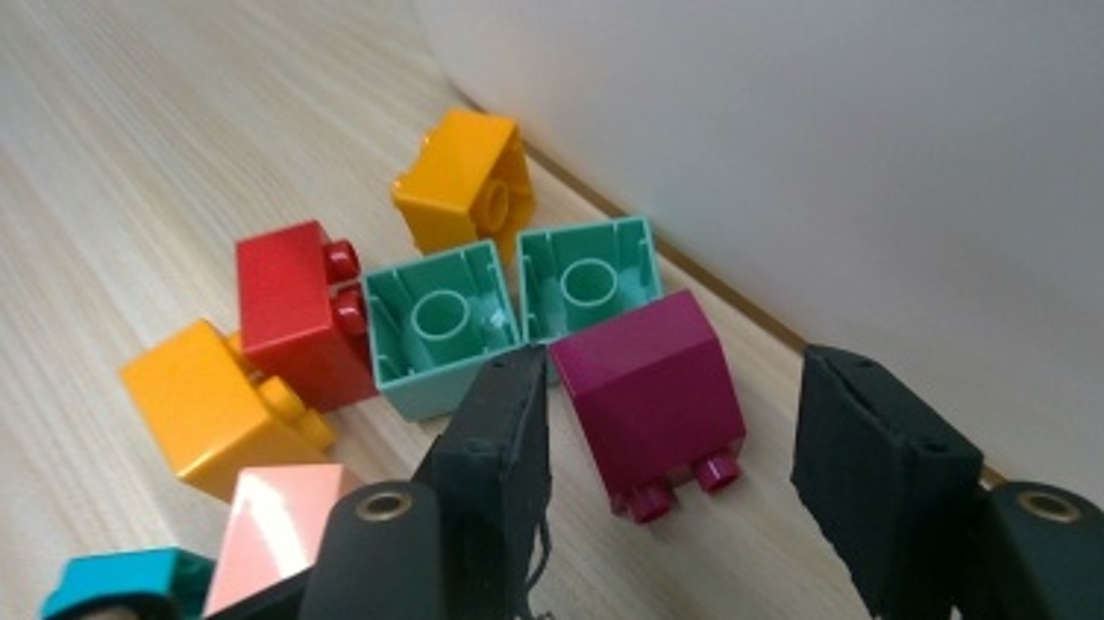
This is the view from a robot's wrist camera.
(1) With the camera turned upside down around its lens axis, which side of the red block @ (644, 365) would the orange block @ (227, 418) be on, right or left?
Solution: right
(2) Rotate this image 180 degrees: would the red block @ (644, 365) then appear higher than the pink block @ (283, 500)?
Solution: no
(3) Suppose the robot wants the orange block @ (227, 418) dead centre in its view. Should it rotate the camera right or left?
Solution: left
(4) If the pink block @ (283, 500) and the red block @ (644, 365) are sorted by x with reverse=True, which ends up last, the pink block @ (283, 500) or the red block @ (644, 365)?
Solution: the pink block
